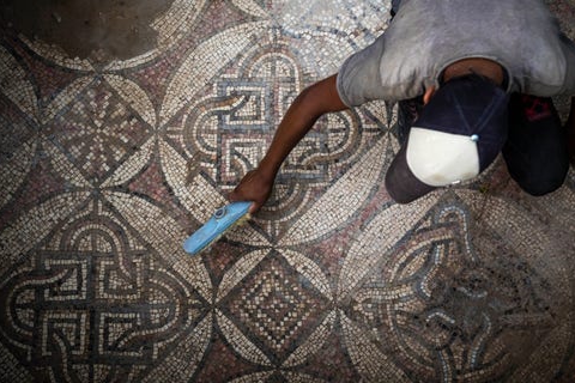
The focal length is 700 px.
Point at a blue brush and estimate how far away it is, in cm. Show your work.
Position in the image: (217, 226)
Edge pixels: (186, 250), (250, 202)
Apparent size = √((250 − 186)² + (250 − 202)²) = 80 px
Real size ≈ 17.8 cm
Distance from the camera = focal length × real size ÷ apparent size = 700 × 17.8 ÷ 80 = 155.8 cm
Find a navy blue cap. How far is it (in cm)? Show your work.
Position in the image: (451, 138)
Edge pixels: (393, 198), (500, 87)
Apparent size = √((500 − 393)² + (198 − 87)²) = 154 px
Real size ≈ 24.8 cm
Distance from the camera = focal length × real size ÷ apparent size = 700 × 24.8 ÷ 154 = 112.7 cm
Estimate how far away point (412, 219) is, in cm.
162.9
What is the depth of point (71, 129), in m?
1.637
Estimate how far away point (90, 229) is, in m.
1.604
